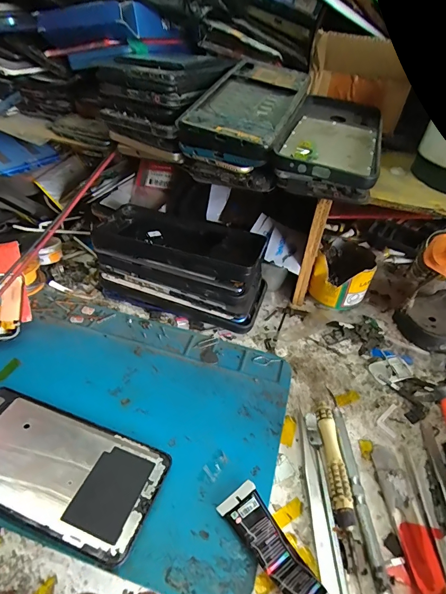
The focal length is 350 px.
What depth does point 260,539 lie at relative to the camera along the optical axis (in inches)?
8.59

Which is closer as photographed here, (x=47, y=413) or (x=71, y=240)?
(x=47, y=413)

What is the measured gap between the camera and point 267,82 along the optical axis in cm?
31.3

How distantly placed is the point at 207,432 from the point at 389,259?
13.87 inches

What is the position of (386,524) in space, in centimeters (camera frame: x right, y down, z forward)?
(11.3, 15.8, 24.3)

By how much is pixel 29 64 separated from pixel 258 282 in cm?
32.8

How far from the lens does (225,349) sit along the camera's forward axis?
1.138ft

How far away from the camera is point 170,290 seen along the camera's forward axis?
34.3 cm

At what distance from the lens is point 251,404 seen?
303mm

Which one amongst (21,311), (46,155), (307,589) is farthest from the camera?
(46,155)

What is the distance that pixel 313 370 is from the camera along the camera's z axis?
0.34m

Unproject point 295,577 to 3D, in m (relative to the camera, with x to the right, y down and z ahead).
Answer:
(0.042, 0.165, 0.205)

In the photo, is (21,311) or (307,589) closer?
(307,589)

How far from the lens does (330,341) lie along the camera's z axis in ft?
1.20

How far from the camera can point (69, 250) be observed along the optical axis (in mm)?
451

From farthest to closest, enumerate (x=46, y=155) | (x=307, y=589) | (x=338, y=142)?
(x=46, y=155) → (x=338, y=142) → (x=307, y=589)

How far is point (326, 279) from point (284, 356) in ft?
0.32

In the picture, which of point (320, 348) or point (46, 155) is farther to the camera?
point (46, 155)

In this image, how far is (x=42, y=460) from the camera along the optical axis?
252mm

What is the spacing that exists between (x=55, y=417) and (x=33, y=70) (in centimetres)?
35.2

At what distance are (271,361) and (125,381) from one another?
137mm

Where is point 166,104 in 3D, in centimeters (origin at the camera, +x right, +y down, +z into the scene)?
(-4.4, -15.1, 27.4)

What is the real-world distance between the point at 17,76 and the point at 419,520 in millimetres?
538
